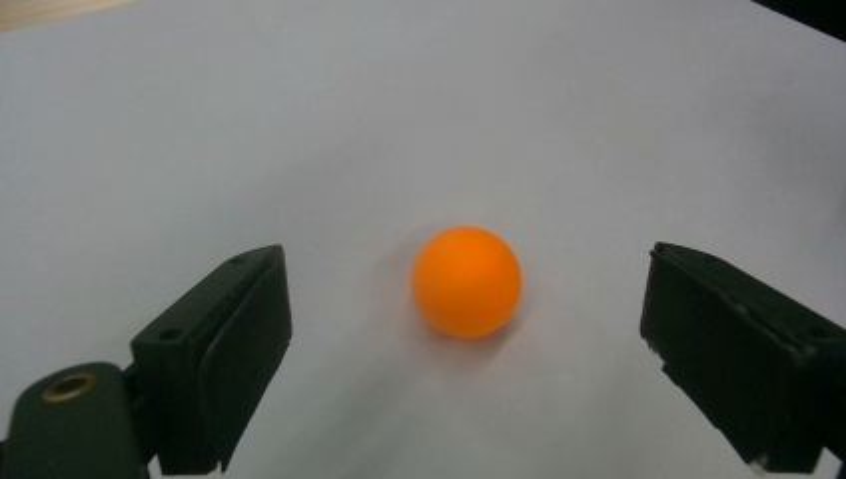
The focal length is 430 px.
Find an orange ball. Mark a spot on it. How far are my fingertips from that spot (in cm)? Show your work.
Where the fingertips would meet: pixel (460, 268), depth ≈ 11.4 cm
Orange ball: pixel (465, 282), depth ≈ 14.2 cm
Ahead = object depth - fingertip depth = 14.2 - 11.4 = 2.8 cm
Right of the fingertips ≈ 0.4 cm
Down from the fingertips ≈ 0.7 cm
Straight-line distance = √(ahead² + right² + down²) = √(2.8² + 0.4² + 0.7²) = 2.9 cm
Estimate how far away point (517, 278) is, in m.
0.151
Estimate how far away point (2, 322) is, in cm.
14.9
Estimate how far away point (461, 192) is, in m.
0.209
